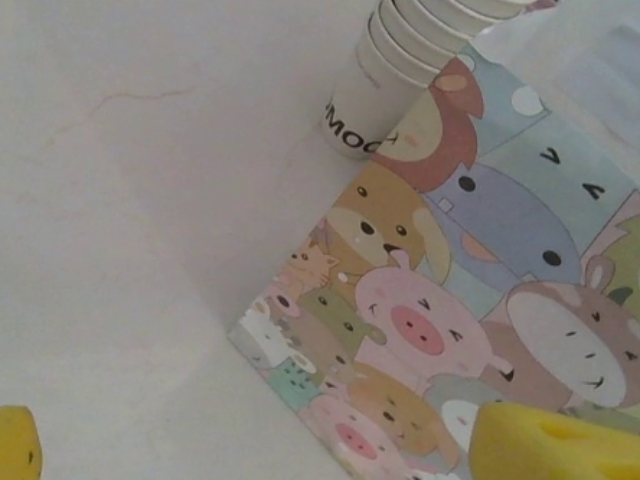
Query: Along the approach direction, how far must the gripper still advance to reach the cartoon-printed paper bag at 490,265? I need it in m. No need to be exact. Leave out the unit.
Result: 0.11
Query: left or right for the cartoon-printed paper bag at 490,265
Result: right
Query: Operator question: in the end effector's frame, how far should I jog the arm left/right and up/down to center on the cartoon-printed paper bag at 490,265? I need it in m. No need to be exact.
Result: right by 0.09, down by 0.03
